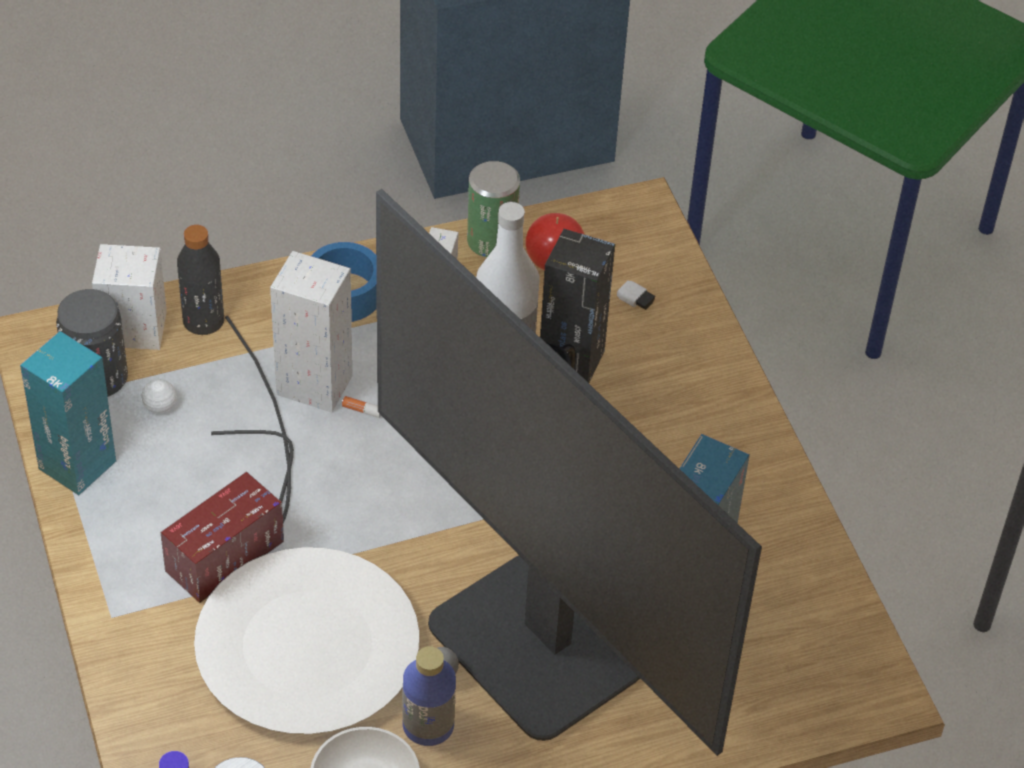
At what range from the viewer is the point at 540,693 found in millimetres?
2799

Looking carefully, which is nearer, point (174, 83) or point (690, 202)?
point (690, 202)

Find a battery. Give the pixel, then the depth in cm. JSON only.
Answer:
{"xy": [360, 406], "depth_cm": 305.9}

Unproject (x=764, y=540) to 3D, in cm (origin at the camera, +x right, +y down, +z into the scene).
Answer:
(30.4, 18.9, 296.4)

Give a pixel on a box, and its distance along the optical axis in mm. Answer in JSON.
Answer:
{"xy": [312, 331], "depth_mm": 2961}

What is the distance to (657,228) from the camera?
3294 millimetres

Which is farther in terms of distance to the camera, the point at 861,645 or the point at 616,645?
the point at 861,645

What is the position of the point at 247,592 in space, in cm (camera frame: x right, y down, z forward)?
(-30.9, 24.4, 287.3)

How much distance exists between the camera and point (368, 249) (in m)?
3.184

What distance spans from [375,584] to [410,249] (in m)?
0.474

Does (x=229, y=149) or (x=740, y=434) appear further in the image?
(x=229, y=149)

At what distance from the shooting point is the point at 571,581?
8.783 feet

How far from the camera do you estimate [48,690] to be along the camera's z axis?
3707 mm

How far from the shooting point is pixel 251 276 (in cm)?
321.1

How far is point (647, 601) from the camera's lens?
2.552 meters

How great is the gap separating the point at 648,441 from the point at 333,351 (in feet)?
2.282

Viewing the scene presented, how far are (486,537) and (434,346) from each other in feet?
1.195

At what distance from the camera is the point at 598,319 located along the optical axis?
304.0cm

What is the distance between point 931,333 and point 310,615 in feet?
5.622
